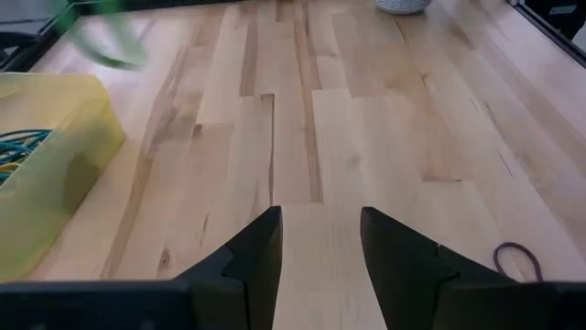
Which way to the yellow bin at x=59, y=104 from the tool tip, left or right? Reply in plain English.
It's left for the yellow bin.

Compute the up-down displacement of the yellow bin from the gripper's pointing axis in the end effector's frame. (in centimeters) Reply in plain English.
Just 1.3 centimetres up.

